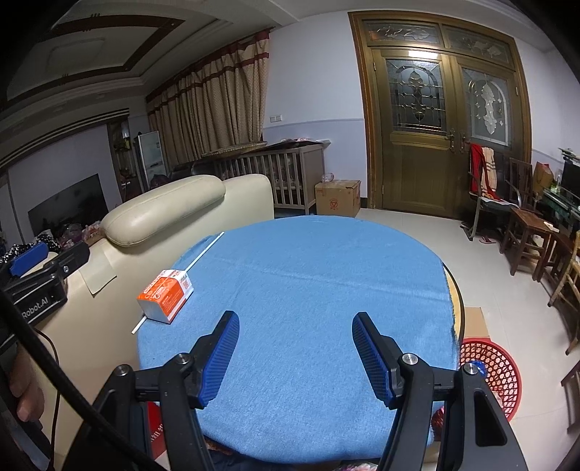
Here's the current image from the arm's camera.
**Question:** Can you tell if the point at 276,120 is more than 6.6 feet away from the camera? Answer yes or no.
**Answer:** Yes.

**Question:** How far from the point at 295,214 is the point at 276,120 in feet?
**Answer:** Around 4.5 feet.

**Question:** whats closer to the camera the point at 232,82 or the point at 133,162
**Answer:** The point at 232,82.

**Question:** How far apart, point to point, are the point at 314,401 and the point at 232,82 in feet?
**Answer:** Around 11.6 feet.

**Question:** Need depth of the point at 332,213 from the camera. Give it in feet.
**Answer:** Around 8.0 feet.

